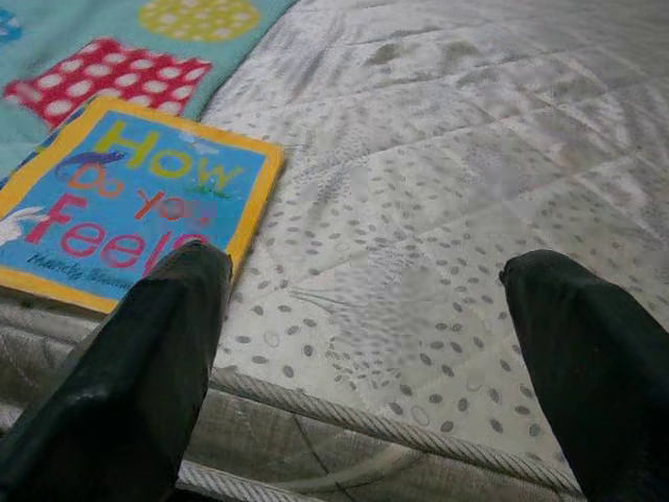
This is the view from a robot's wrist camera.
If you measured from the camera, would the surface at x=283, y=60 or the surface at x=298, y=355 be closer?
The surface at x=298, y=355
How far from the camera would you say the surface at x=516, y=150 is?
42.1cm
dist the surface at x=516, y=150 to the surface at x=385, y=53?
20.7cm
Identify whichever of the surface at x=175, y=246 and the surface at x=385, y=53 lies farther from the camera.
The surface at x=385, y=53
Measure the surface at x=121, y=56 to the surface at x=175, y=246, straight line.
25.8cm
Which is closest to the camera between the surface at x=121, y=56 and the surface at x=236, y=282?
The surface at x=236, y=282
